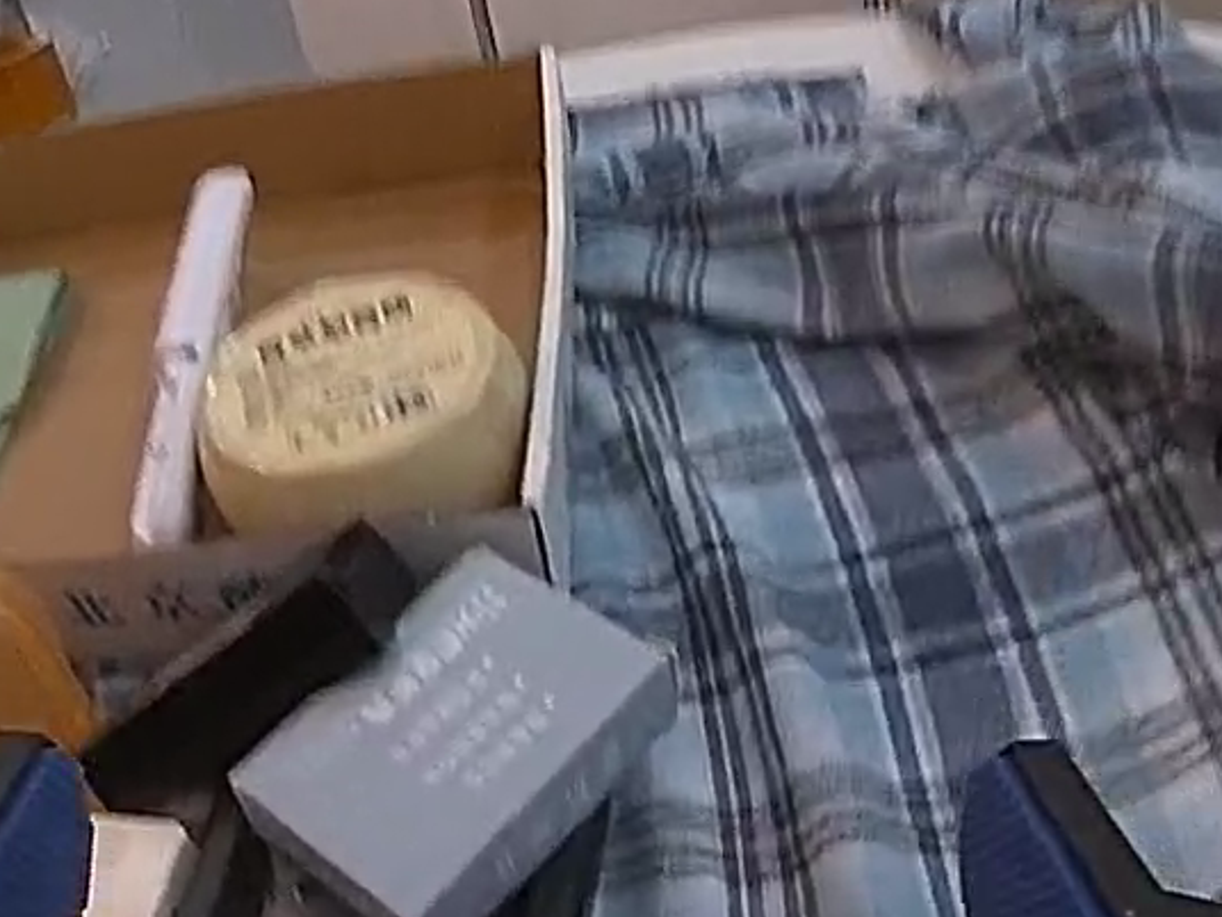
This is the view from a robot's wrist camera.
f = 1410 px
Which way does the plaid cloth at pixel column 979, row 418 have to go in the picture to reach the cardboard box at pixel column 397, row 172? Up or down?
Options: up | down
up
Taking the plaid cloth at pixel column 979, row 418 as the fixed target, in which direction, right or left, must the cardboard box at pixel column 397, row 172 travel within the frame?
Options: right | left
right
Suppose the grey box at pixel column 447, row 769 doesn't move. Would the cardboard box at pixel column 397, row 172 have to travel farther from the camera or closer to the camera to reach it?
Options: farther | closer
closer
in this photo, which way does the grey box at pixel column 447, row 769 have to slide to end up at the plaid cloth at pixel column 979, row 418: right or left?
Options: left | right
right
